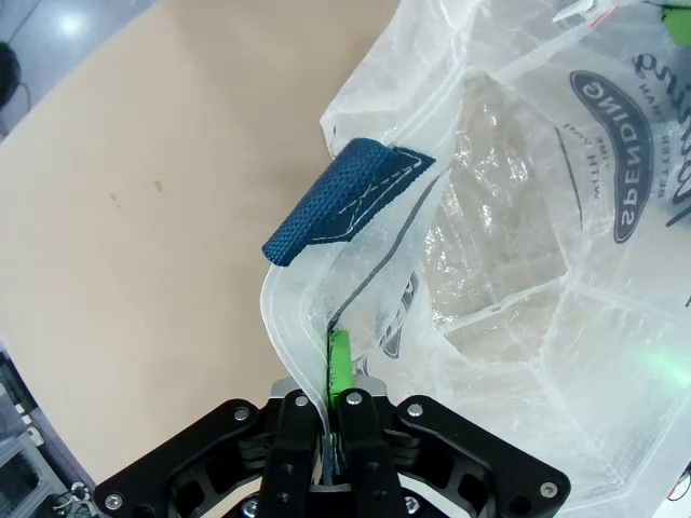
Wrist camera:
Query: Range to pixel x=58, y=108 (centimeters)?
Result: 34.2 cm.
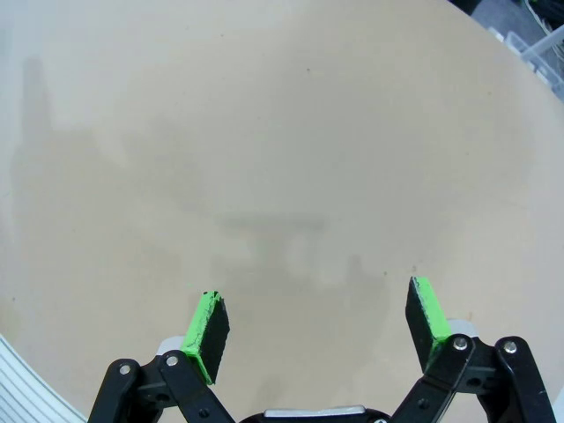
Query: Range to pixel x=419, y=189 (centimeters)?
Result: 26.9 cm.
